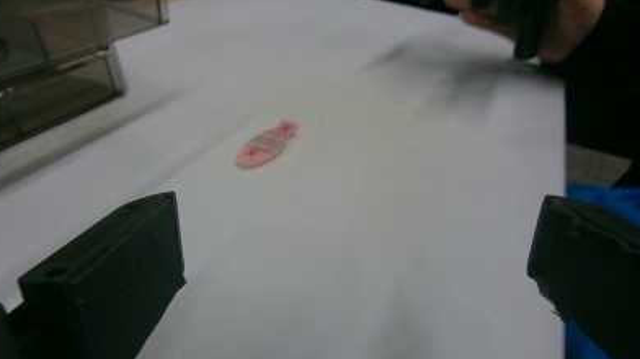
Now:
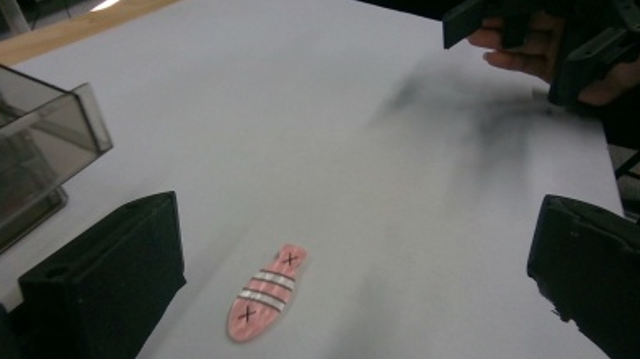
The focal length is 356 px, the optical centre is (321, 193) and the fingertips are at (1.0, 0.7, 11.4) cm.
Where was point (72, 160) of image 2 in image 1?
[134, 26]
